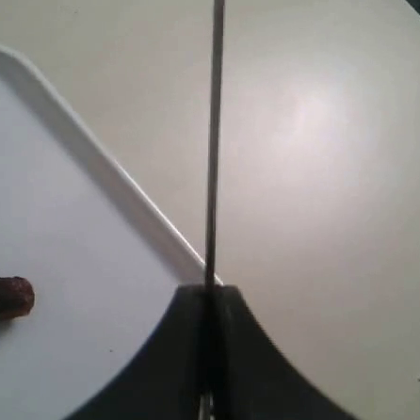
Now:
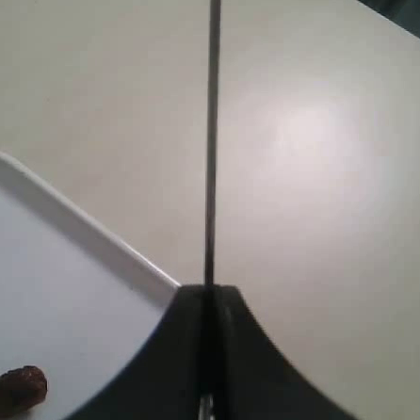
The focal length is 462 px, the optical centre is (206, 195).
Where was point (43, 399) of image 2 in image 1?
[27, 313]
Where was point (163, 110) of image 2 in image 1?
[191, 52]
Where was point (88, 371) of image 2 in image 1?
[75, 295]
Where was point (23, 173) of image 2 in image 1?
[39, 82]
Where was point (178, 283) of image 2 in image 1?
[176, 231]
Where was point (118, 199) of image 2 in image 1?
[130, 132]
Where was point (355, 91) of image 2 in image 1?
[380, 81]
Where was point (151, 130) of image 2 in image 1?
[175, 70]
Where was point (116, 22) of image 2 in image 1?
out of view
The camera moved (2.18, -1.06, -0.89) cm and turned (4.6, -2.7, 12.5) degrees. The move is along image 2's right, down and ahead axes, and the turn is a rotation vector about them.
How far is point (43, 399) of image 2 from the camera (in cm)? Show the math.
Same point in image 1: (27, 313)
Lens distortion: small
Corrected for the turn = (27, 313) rotated by (-4.6, 2.7, -12.5) degrees = (81, 385)
Parallax in x = 81 - 43 = 38 px
Pixels from centre = 81 - 206 = -125 px
Depth = (focal length × move right - pixels from centre × move ahead) / parallax = (462 × 2.18 - (-125) × (-0.89)) / 38 = (1007.16 - 111.25) / 38 = 895.91 / 38 = 23.6 cm
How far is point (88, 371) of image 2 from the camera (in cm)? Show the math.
Same point in image 1: (75, 295)
Lens distortion: small
Corrected for the turn = (75, 295) rotated by (-4.6, 2.7, -12.5) degrees = (124, 357)
Parallax in x = 124 - 88 = 36 px
Pixels from centre = 124 - 206 = -82 px
Depth = (focal length × move right - pixels from centre × move ahead) / parallax = (462 × 2.18 - (-82) × (-0.89)) / 36 = (1007.16 - 72.98) / 36 = 934.18 / 36 = 25.9 cm
